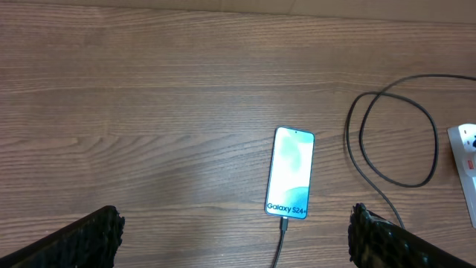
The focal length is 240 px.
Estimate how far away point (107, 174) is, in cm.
39.8
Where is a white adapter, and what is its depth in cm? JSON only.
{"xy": [462, 133], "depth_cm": 48.6}
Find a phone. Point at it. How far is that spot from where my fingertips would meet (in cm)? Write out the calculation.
Where the fingertips would meet: pixel (236, 220), depth ≈ 9.5 cm
Phone: pixel (293, 148), depth ≈ 44.6 cm
Forward = object depth - fingertip depth = 44.6 - 9.5 = 35.1 cm
Right of the fingertips ≈ 10.2 cm
Down from the fingertips ≈ -0.8 cm
Distance = √(forward² + right² + down²) = √(35.1² + 10.2² + (-0.8)²) = 36.6 cm
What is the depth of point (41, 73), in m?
0.416
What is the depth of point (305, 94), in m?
0.481
